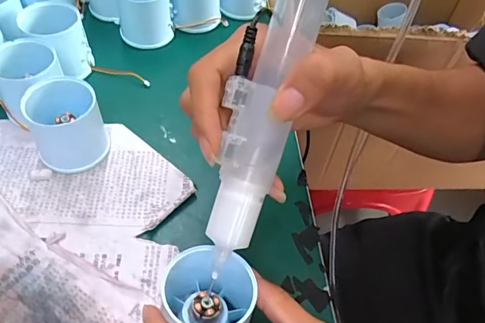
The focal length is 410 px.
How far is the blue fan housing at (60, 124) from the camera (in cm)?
31.6
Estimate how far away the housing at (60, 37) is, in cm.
37.0
